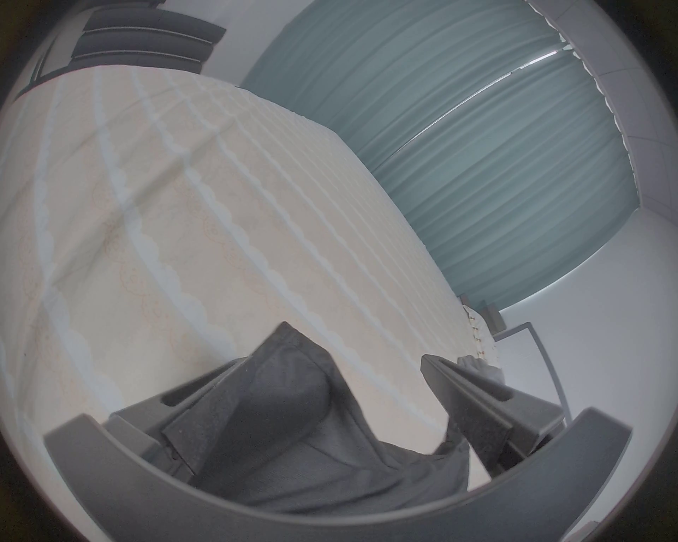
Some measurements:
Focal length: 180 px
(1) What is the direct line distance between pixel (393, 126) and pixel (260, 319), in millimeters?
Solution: 1482
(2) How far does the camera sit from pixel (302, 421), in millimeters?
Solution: 107
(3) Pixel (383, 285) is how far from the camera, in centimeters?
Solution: 32.8
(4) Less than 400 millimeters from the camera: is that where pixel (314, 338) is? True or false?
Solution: true
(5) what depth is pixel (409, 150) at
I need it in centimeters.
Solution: 110.8
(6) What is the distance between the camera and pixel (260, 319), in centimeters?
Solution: 13.6
